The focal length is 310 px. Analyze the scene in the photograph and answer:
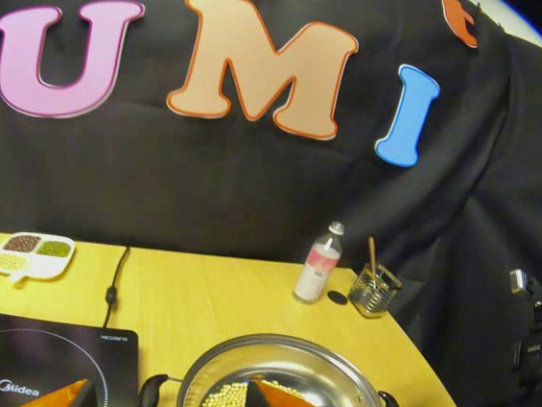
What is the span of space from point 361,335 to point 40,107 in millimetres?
795

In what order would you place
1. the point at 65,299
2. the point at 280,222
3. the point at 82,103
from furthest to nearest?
the point at 280,222 → the point at 82,103 → the point at 65,299

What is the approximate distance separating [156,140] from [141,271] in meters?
0.288

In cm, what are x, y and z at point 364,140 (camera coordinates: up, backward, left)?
(16.7, -67.6, -22.0)

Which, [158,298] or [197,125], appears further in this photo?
[197,125]

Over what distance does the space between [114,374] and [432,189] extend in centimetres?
87.5

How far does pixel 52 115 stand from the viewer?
44.8cm

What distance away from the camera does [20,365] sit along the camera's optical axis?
0.193m

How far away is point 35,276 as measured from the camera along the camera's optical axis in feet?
1.286

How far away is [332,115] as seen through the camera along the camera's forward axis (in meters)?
0.620

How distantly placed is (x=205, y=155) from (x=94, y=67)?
0.949 feet

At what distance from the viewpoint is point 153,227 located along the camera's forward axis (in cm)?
61.5

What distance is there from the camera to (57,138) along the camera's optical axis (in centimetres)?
46.8

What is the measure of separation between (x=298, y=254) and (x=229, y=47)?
56.6 cm

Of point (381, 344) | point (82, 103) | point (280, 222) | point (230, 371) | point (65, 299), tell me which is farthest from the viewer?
point (280, 222)

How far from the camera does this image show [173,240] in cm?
64.6

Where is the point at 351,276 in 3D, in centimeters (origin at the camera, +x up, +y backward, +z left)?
(-21.1, -79.6, -22.7)

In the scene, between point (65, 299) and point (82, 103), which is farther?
point (82, 103)

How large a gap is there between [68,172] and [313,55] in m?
0.550

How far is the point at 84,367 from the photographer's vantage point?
0.234 m

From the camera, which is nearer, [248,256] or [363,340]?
[363,340]

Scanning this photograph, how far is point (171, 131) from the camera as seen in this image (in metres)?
0.538

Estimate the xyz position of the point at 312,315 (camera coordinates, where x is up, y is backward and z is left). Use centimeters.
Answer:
(-23.9, -56.4, -9.1)
